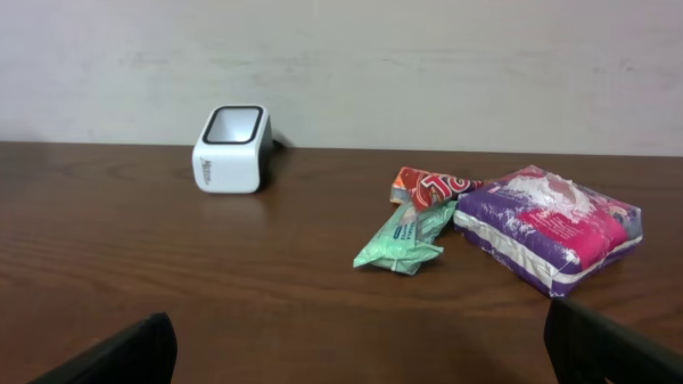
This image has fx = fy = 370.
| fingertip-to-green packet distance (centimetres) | 25.0 |
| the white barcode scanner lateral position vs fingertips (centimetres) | left by 15.4 |
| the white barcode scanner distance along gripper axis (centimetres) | 39.2 |
